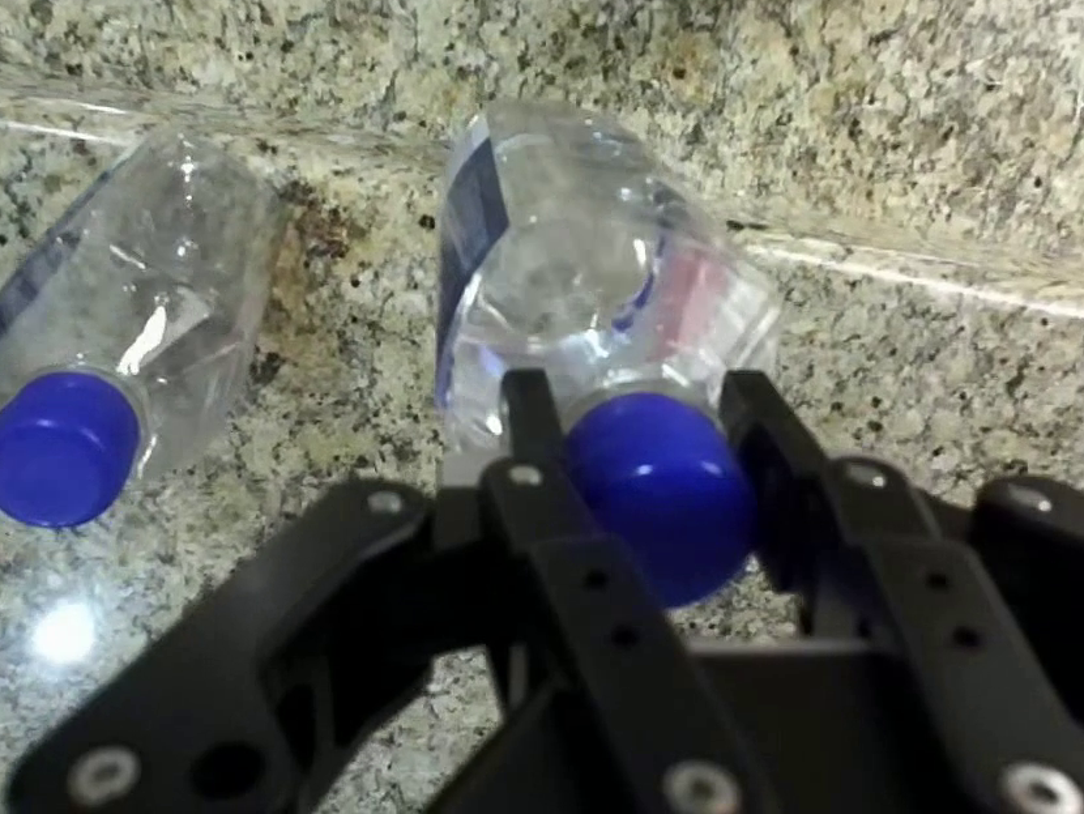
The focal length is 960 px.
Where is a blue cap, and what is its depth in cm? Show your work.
Pixel: (62, 439)
Edge pixels: (2, 510), (120, 392)
Span in pixels = sqrt((120 - 2)^2 + (510 - 392)^2) = 167 px
Actual span ≈ 3.5 cm
Depth = focal length * actual span / span in pixels = 960 * 3.5 / 167 = 20.1 cm
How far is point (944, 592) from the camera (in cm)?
9.6
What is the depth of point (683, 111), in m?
0.482
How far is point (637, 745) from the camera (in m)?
0.073
